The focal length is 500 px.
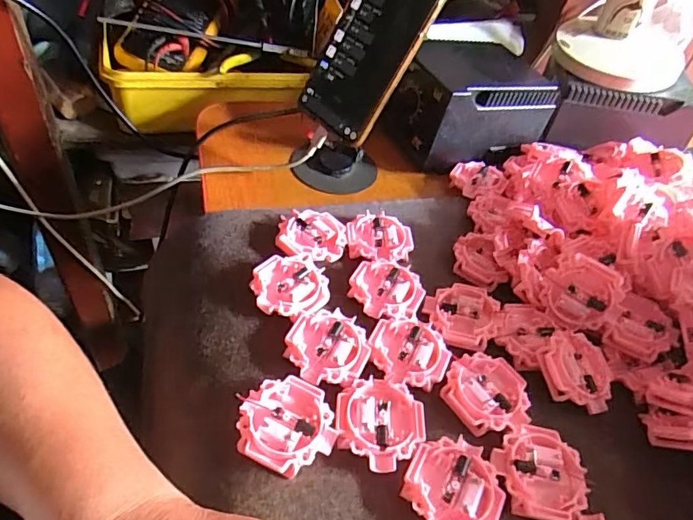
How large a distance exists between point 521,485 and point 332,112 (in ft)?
1.005

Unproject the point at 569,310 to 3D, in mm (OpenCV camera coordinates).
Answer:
(160, 36, 361)

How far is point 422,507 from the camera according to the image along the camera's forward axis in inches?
10.49

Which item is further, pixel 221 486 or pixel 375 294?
pixel 375 294

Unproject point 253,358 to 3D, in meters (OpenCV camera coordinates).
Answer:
(-0.060, 0.064, 0.322)

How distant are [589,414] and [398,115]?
0.321 metres

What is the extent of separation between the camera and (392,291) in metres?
0.362

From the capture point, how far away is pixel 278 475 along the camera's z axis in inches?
10.82

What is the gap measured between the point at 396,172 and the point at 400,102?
6.9cm

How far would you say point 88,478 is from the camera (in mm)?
227

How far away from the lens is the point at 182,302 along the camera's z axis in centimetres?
35.4

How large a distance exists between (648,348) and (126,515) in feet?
1.102

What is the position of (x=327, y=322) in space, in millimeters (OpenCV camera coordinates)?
(-13, 42, 333)

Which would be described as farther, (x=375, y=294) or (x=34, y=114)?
(x=34, y=114)

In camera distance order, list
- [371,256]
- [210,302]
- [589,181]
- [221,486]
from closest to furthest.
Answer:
[221,486] < [210,302] < [371,256] < [589,181]

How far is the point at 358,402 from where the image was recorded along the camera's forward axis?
298mm

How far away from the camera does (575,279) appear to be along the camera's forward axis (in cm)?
35.5

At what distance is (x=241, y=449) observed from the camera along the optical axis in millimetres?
272

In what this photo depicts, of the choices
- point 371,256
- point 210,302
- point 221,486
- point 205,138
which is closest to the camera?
point 221,486

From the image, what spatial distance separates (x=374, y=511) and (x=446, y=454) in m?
0.051

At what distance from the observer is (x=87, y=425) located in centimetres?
25.5

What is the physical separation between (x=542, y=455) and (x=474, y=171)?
283 millimetres

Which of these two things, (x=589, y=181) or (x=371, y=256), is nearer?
(x=371, y=256)
